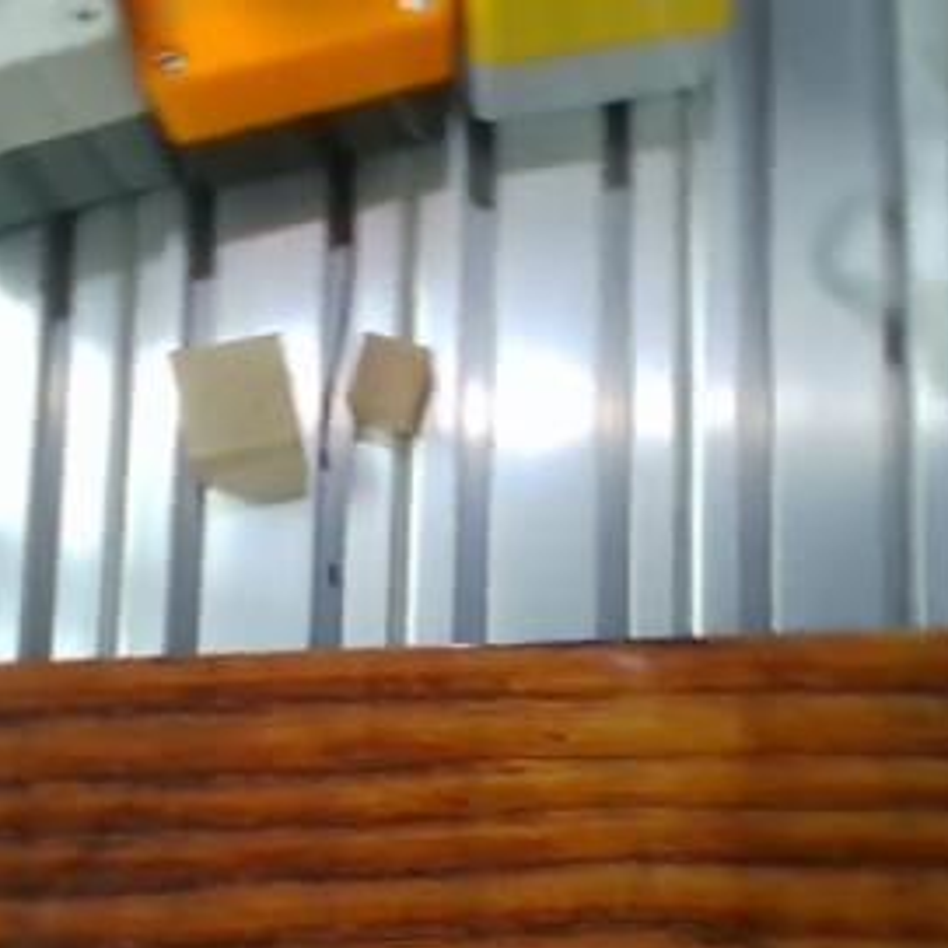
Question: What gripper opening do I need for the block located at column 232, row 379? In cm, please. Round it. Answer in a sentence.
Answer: For the block located at column 232, row 379, the width is 3 cm.

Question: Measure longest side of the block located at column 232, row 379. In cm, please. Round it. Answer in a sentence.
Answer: In the real world, the longest dimension of the block located at column 232, row 379 is about 4 cm.

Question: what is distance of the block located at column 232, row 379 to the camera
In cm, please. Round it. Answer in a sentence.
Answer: The camera is separated from the block located at column 232, row 379 by 42 cm.

